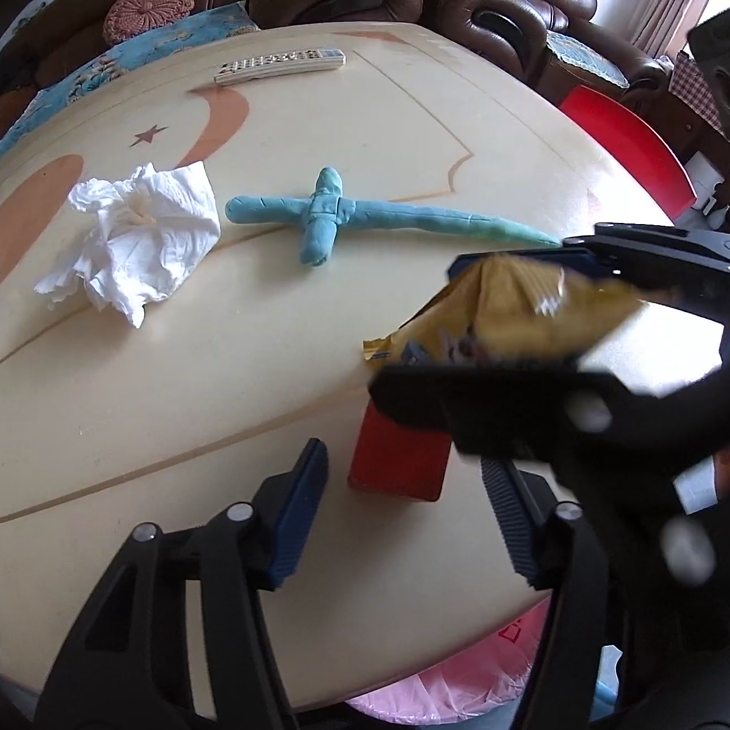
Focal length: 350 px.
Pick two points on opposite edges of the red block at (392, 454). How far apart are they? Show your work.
Physical span ~ 3.1 cm
Edge pixels: (356, 444), (446, 469)
Apparent span = sqrt((446 - 356)**2 + (469 - 444)**2) = 93 px
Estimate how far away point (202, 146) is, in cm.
18.8
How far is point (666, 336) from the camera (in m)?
0.190
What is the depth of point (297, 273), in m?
0.156
